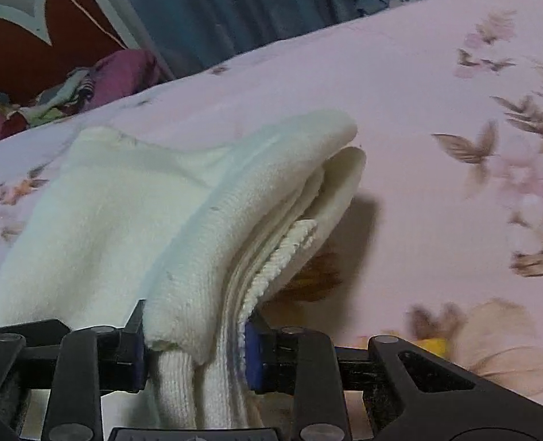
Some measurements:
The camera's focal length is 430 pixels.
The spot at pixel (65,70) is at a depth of 169.1 centimeters.
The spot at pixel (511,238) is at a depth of 22.1 centimeters.
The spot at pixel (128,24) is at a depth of 154.1 centimeters.
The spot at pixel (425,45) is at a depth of 36.9 centimeters.
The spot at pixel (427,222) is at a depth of 25.1 centimeters.
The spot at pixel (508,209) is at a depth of 23.3 centimeters.
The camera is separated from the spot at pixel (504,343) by 18.5 centimeters.
